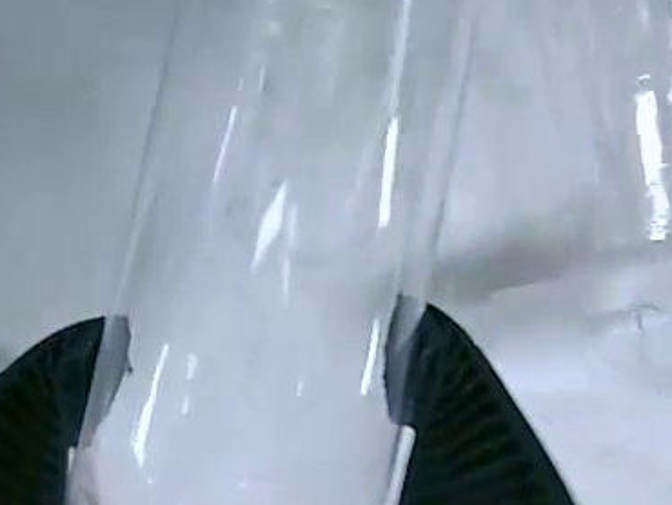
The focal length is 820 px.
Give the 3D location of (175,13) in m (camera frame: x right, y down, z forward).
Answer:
(-0.035, -0.053, 0.178)

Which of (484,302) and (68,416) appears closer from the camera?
(68,416)

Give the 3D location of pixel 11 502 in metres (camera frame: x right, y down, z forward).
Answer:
(-0.036, 0.028, 0.090)

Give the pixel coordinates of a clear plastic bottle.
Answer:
[280,122]

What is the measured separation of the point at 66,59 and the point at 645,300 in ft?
0.495

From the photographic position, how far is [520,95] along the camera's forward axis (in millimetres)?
188

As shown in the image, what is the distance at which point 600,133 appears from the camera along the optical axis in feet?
0.630

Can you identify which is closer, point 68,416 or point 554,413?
point 68,416

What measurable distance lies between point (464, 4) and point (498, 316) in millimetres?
79

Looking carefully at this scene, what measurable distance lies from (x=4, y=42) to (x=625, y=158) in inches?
5.64

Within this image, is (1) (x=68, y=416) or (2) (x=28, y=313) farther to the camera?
(2) (x=28, y=313)

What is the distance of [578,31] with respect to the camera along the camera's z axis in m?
0.183

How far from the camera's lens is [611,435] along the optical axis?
228 millimetres

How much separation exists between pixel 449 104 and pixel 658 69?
0.147ft

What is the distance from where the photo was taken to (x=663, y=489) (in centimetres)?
23.7

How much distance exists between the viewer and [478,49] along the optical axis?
0.183 meters

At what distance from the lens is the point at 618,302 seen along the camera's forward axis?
211 millimetres

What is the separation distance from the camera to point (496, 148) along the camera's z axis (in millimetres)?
193
